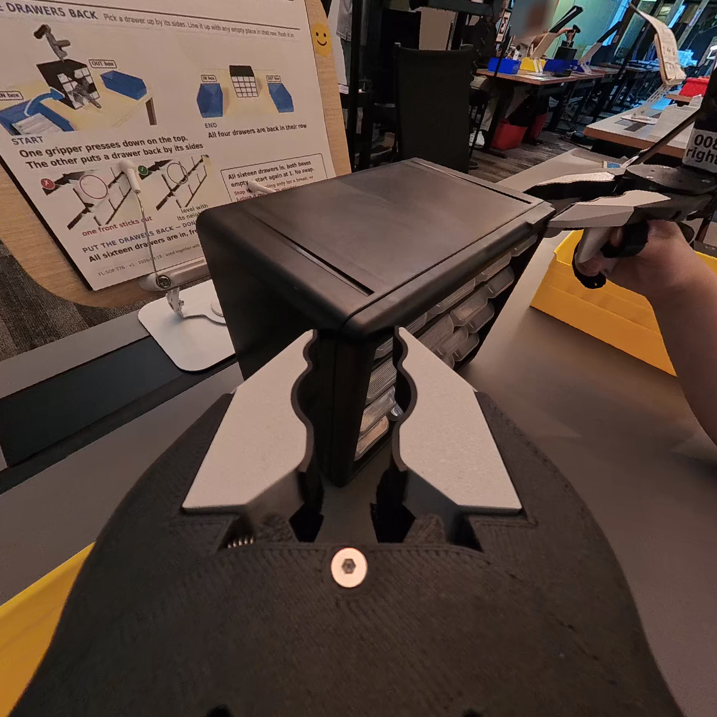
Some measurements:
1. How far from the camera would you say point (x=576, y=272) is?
0.349m
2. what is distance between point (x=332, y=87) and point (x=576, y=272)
0.351m
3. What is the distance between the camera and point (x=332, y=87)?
0.341m
